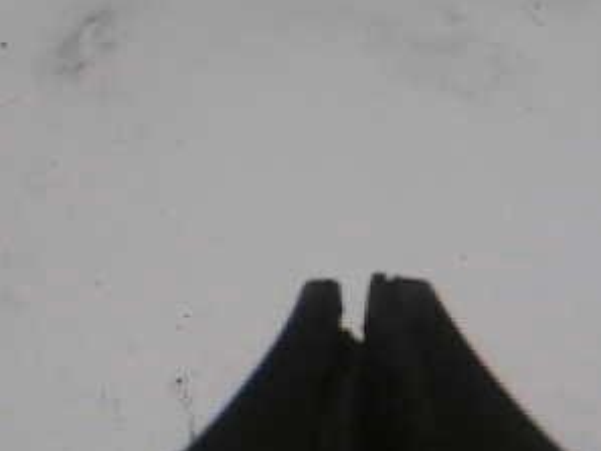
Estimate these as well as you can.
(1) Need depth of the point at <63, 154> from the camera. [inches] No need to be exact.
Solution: Around 13in
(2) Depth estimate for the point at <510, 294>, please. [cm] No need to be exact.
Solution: Around 32cm
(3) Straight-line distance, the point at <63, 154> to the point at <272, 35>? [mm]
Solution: Around 83mm
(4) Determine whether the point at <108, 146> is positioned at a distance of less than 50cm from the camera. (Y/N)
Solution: Y
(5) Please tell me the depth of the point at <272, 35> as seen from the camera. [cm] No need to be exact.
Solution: Around 35cm
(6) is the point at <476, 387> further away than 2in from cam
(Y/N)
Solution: Y
